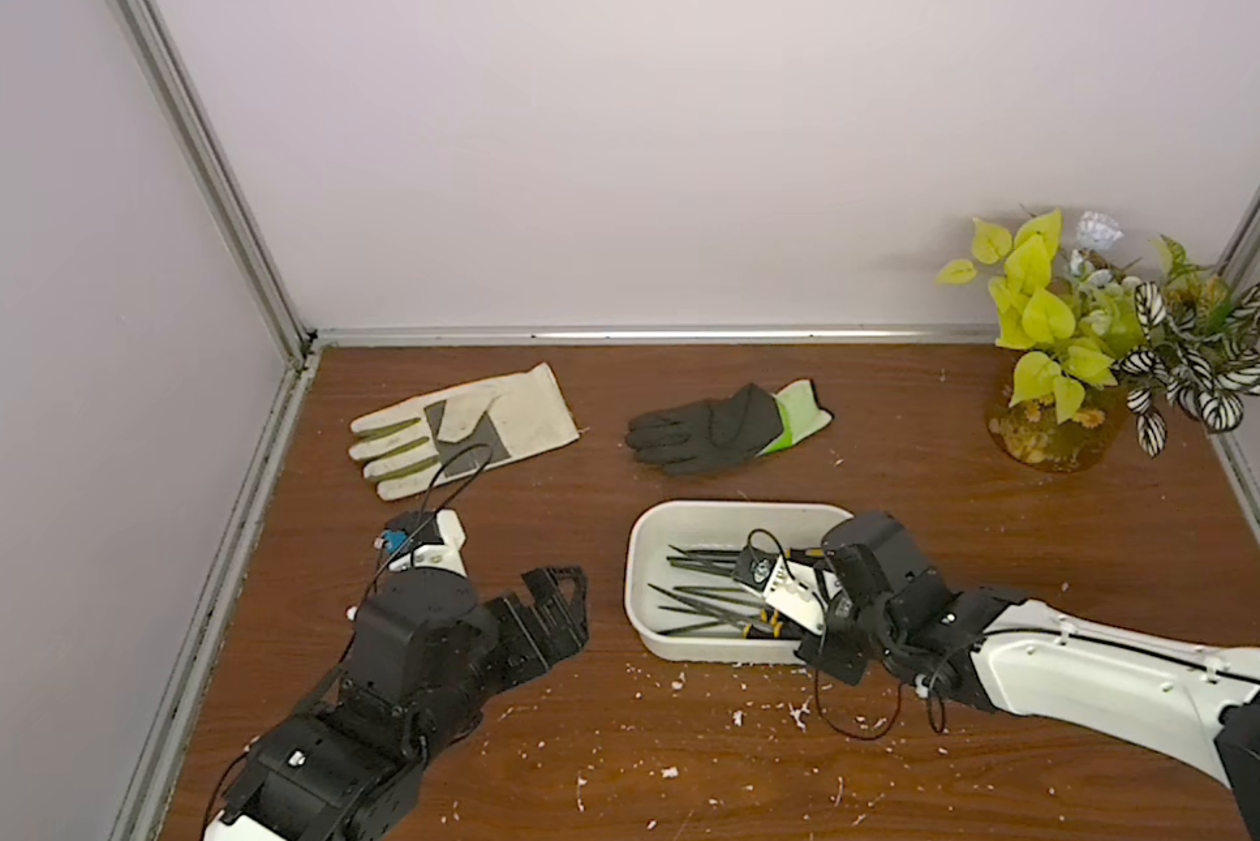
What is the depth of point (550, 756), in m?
0.89
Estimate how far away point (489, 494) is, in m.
1.10
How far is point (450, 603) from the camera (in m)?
0.57
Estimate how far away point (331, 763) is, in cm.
52.8
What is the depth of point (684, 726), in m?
0.91
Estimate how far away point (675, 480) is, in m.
1.10
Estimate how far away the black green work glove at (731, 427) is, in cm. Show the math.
Real size ≈ 24.4 cm
Edges: (636, 450), (826, 404)
Size in pixels = √((826 − 636)² + (450 − 404)²) = 195 px
Focal length ≈ 940 px
Depth = focal length × real size ÷ size in pixels = 940 × 24.4 ÷ 195 = 117.6 cm
